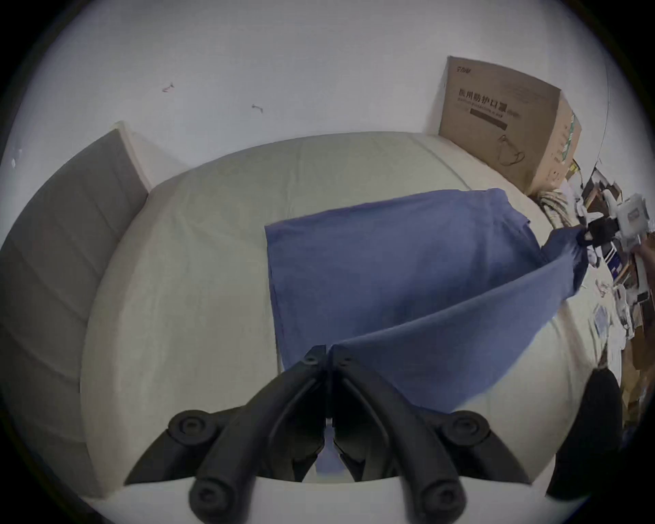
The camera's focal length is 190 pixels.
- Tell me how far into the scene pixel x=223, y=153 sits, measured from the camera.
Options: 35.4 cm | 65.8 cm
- 65.8 cm
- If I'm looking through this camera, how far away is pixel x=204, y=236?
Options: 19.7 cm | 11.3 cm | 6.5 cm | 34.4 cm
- 34.4 cm
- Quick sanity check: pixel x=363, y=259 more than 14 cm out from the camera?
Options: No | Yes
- Yes
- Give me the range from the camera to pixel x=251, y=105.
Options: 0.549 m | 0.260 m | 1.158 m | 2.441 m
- 0.549 m
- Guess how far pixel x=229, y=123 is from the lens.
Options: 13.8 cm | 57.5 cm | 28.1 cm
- 57.5 cm
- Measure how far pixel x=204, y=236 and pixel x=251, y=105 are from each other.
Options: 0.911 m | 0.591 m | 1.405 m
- 0.591 m
